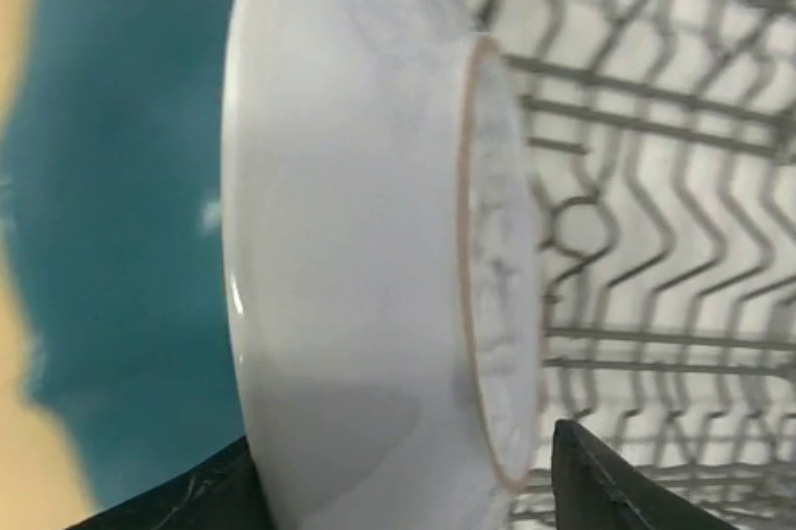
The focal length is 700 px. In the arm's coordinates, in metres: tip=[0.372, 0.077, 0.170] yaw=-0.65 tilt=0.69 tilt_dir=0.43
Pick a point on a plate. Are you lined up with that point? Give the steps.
Plate: at (382, 218)
Spot straight below the gripper: (423, 433)
Offset right in the picture ~ -0.009 m
Offset up in the picture ~ 0.046 m
Picture right, in the arm's axes = (cos(yaw), sin(yaw)) = (cos(-0.65), sin(-0.65)) = (0.796, -0.605)
Picture up, in the arm's axes = (-sin(yaw), cos(yaw)) = (0.605, 0.796)
Move = offset right * picture right + offset up * picture up = -0.009 * (0.796, -0.605) + 0.046 * (0.605, 0.796) = (0.021, 0.042) m
Goal = tip + move = (0.372, 0.077) + (0.021, 0.042) = (0.393, 0.119) m
Length of the move = sqrt(0.021**2 + 0.042**2) = 0.047 m
Lined up (within 0.02 m)? 0.047 >= 0.02, so no
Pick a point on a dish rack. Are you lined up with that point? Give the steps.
Dish rack: at (763, 103)
Spot straight below the gripper: (423, 433)
Offset right in the picture ~ 0.231 m
Offset up in the picture ~ 0.081 m
Picture right, in the arm's axes = (cos(yaw), sin(yaw)) = (cos(-0.65), sin(-0.65)) = (0.796, -0.605)
Picture up, in the arm's axes = (-sin(yaw), cos(yaw)) = (0.605, 0.796)
Move = offset right * picture right + offset up * picture up = 0.231 * (0.796, -0.605) + 0.081 * (0.605, 0.796) = (0.233, -0.075) m
Goal = tip + move = (0.372, 0.077) + (0.233, -0.075) = (0.605, 0.002) m
Length of the move = sqrt(0.233**2 + (-0.075)**2) = 0.245 m
Lined up (within 0.02 m)? 0.245 >= 0.02, so no
